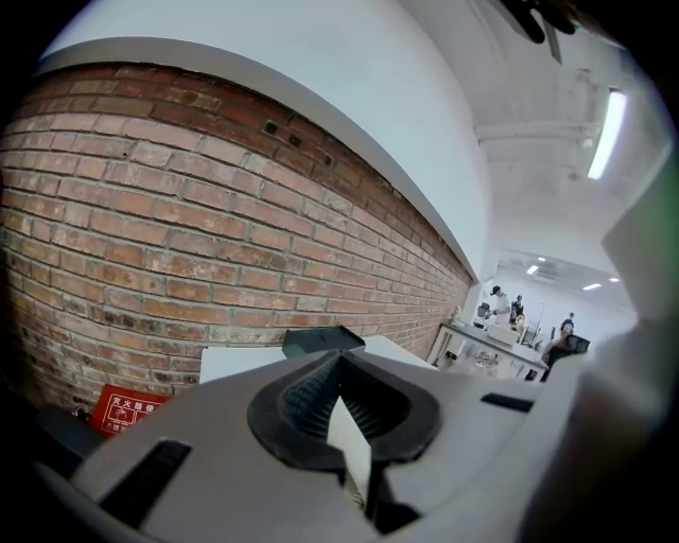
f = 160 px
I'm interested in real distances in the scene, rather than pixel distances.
Going straight from the spot at pixel (x=229, y=157) to the spot at pixel (x=424, y=330) covers 1635 millimeters.
The distance between the camera and the spot at pixel (x=444, y=257) comes out to 1180 millimeters.
The direct distance between the spot at pixel (x=250, y=160) and the spot at pixel (x=444, y=257) works out to 1383 millimeters.
